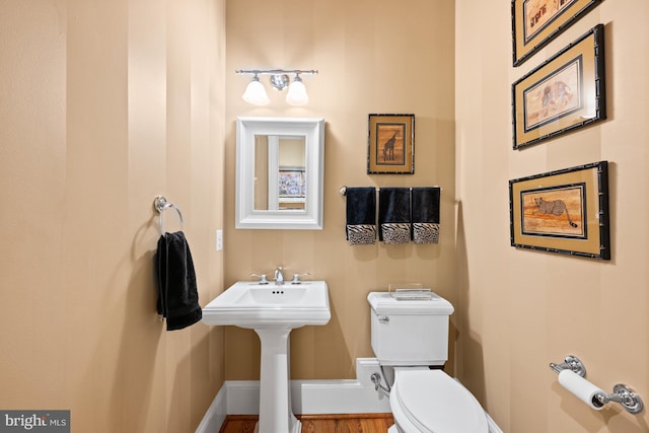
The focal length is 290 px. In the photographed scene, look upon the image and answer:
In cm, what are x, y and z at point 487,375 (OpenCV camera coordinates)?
(87, 85, 154)

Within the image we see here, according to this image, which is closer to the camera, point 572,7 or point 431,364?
point 572,7

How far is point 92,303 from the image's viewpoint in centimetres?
82

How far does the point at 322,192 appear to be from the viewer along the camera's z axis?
73.7 inches

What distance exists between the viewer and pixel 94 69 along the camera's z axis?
2.72 feet

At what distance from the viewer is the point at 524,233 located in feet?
4.20

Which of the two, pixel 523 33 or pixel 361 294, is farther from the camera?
pixel 361 294

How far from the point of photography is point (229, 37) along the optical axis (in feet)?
6.18

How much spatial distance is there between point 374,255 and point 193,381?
48.3 inches

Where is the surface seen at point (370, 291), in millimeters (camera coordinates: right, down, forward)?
(303, 493, 1890)

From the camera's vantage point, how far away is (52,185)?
0.71m

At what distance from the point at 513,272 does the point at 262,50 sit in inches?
77.0

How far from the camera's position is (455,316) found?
1.87 m

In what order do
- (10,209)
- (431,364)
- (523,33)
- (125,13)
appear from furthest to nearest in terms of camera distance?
1. (431,364)
2. (523,33)
3. (125,13)
4. (10,209)

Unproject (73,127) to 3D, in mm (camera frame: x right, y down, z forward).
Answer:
(-665, -236, 762)

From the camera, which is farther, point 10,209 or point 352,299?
point 352,299

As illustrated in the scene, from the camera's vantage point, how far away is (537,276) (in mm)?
1214

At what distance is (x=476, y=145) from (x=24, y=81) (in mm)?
1856

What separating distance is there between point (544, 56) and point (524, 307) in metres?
1.07

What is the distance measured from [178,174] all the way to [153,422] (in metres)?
0.99

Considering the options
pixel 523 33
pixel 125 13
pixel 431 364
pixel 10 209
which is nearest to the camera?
pixel 10 209

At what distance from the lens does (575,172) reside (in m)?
1.02

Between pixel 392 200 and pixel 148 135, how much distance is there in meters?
1.32
